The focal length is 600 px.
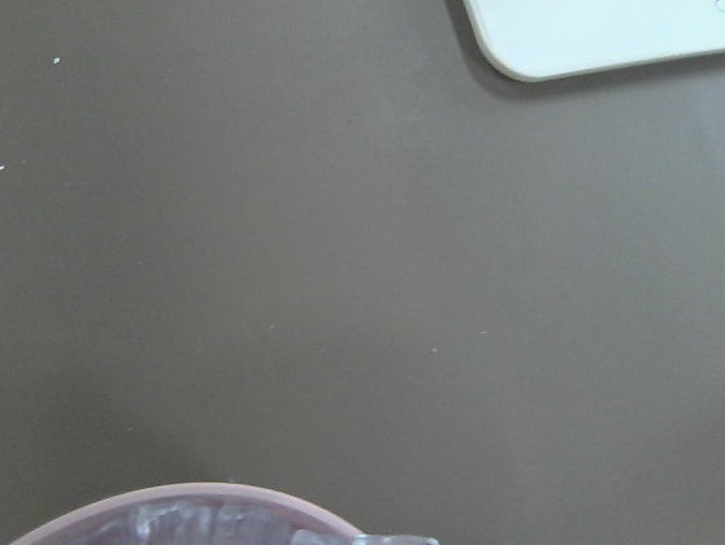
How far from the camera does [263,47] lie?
35.2cm

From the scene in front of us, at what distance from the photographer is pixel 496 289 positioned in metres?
0.36

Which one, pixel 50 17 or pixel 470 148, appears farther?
pixel 470 148

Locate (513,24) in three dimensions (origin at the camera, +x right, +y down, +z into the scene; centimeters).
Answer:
(10.1, -16.5, 40.6)

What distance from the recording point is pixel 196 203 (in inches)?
12.61

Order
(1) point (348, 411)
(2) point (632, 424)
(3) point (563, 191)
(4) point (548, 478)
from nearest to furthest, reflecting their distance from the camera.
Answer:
(1) point (348, 411) < (4) point (548, 478) < (2) point (632, 424) < (3) point (563, 191)

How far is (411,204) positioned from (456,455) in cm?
14.3

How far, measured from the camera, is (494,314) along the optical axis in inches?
13.92

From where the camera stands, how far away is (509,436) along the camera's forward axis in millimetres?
339

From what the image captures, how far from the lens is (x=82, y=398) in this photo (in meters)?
0.28

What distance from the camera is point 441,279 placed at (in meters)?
0.35

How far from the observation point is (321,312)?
32.5cm

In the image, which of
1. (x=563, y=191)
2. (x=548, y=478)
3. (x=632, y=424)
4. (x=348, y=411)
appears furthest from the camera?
(x=563, y=191)

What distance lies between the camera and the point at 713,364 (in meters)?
0.39

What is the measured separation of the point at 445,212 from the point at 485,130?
6.4cm

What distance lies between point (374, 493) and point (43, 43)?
11.55 inches

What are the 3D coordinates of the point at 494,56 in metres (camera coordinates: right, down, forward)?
(0.084, -0.138, 0.388)

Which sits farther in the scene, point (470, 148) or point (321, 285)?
point (470, 148)

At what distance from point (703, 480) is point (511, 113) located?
254 mm

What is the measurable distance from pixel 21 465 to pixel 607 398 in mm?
314

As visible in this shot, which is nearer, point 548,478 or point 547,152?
point 548,478

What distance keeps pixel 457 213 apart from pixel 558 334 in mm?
93

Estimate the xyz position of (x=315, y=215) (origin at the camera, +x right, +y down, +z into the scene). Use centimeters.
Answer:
(-2.6, -3.2, 33.7)
